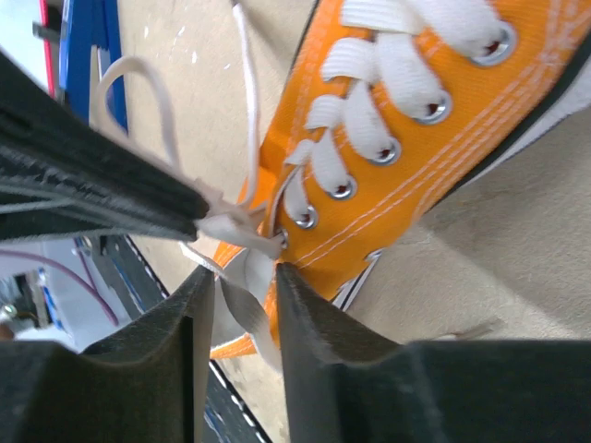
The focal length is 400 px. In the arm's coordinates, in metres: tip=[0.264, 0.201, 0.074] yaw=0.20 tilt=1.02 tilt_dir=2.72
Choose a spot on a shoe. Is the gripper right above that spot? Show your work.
Shoe: pixel (433, 82)
Spot straight below the gripper: (260, 263)
Error right in the picture ~ 0.054 m
Error up in the picture ~ 0.067 m
Picture right, in the arm's axes = (cos(yaw), sin(yaw)) = (cos(0.20), sin(0.20)) = (0.980, 0.199)
Picture up, in the arm's axes = (-sin(yaw), cos(yaw)) = (-0.199, 0.980)
Move = error right * picture right + error up * picture up = 0.054 * (0.980, 0.199) + 0.067 * (-0.199, 0.980) = (0.040, 0.076) m
Target = tip + move = (0.264, 0.201) + (0.040, 0.076) = (0.304, 0.277) m
Length of the move = sqrt(0.040**2 + 0.076**2) = 0.086 m
Lined up (within 0.02 m)? 0.086 >= 0.02, so no
